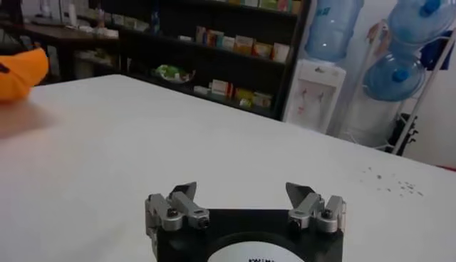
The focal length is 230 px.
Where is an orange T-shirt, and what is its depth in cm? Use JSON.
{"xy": [21, 70], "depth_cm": 39.5}
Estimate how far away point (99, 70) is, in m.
2.59
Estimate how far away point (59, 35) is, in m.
1.52
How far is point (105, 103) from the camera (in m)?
0.60
